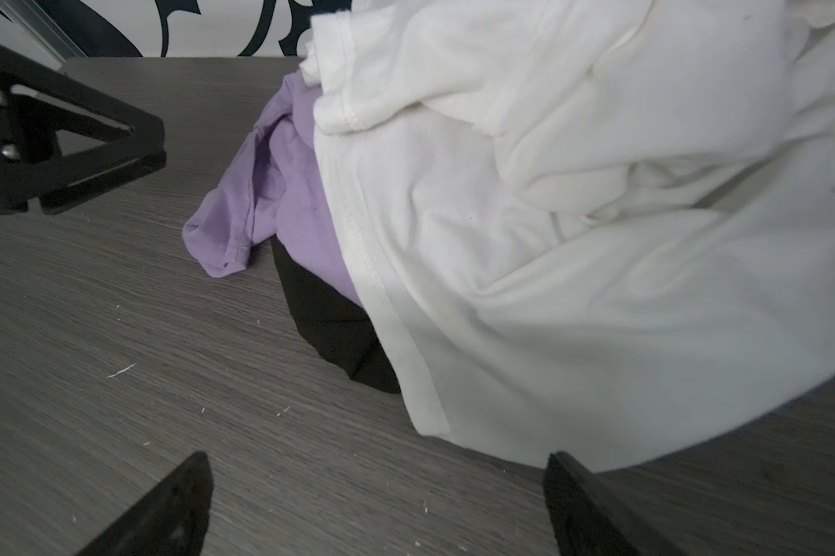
To put the white garment at column 601, row 177 at the image centre by turning the camera, should the camera turn right or left?
right
Going by the picture, should the white garment at column 601, row 177 be shifted left or right to make it more off-centre?
right
